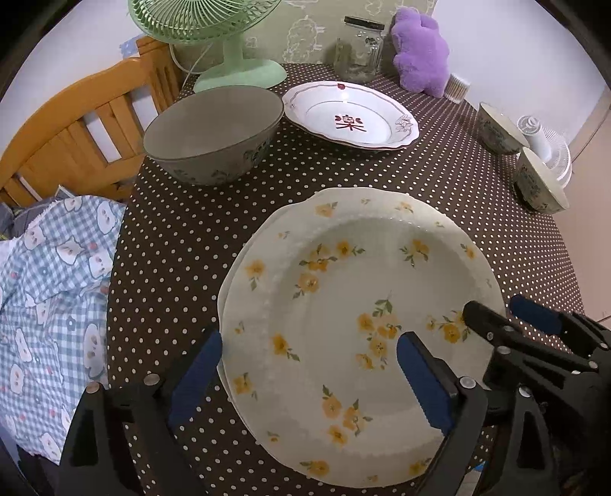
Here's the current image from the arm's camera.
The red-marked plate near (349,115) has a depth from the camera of 10.5 inches.
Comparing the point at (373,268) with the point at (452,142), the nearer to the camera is the point at (373,268).
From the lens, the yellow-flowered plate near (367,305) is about 6.1 inches away.
